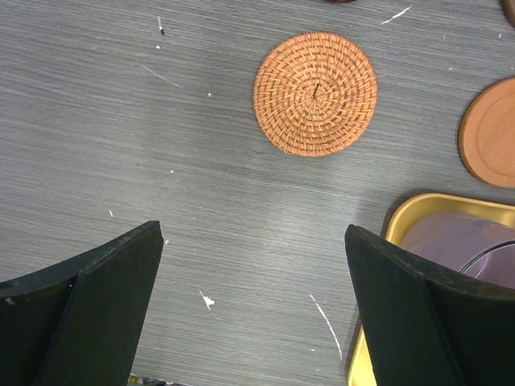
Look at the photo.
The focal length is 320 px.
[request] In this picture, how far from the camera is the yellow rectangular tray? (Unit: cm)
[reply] 26.4 centimeters
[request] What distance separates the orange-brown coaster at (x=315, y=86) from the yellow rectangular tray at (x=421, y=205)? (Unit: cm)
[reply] 13.3 centimeters
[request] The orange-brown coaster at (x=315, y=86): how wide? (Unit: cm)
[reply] 9.8 centimeters
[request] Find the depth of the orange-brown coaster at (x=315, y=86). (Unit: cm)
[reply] 25.1 centimeters
